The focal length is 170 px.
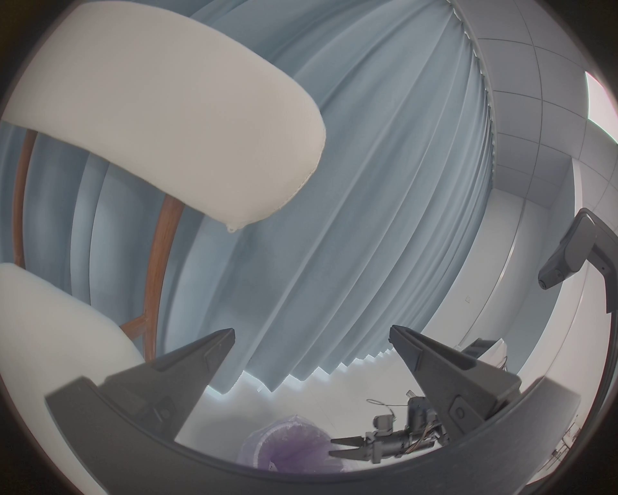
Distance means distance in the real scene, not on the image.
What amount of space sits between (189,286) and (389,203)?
512 mm

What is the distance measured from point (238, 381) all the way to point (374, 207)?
0.796m

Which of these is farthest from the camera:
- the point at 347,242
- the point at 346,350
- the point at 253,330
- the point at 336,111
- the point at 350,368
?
the point at 350,368

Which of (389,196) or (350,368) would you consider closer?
(389,196)

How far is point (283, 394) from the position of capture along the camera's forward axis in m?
0.561

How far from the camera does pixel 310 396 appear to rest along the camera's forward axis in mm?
606

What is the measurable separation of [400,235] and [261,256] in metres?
0.476

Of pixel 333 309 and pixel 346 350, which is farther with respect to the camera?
pixel 346 350

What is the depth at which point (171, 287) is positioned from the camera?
0.203m

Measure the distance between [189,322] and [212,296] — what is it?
98 mm

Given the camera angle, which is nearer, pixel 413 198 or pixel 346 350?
pixel 413 198

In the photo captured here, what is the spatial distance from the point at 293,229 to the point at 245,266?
0.464 ft

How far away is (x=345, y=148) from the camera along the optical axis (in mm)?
319

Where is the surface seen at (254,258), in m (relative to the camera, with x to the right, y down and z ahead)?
(-0.124, 0.025, 0.370)

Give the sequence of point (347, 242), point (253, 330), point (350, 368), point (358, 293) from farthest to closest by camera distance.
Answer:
point (350, 368), point (358, 293), point (347, 242), point (253, 330)

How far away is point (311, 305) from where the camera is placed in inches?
19.72

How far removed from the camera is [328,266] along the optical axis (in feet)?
1.602

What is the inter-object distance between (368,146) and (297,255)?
0.933ft

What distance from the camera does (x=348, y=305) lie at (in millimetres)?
598

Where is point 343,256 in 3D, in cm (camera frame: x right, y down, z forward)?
(10.0, 2.3, 47.5)

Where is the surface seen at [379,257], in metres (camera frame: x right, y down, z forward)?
(0.251, 0.033, 0.569)

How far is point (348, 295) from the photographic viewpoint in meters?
0.598

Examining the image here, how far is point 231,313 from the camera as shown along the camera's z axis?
0.386m
